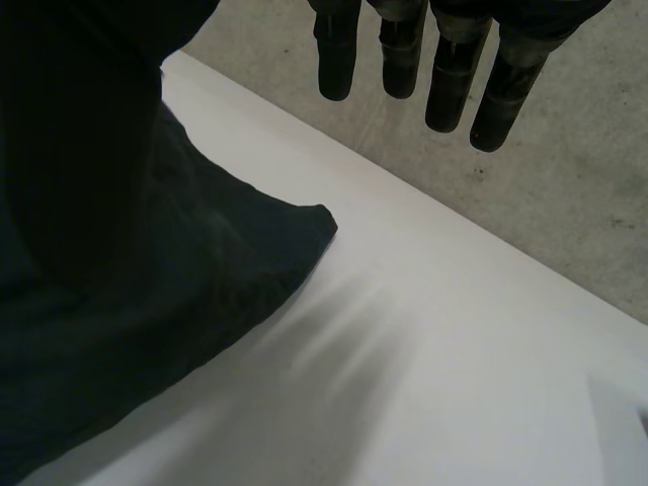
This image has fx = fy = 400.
How much greater is the camera distance to the spot at pixel (621, 298) than to the spot at pixel (377, 213) in inches? Just the number. Answer: 3.6
How much greater is the camera distance to the spot at pixel (624, 183) than to the spot at pixel (569, 439) in inches? Just the number. Answer: 11.0
How much greater is the camera distance to the spot at pixel (564, 205) than to the spot at pixel (273, 184) in inches? Just the number. Answer: 6.2
I want to know how far the spot at pixel (368, 433) is from the camera. Answer in inches. Just the number. Answer: 8.4
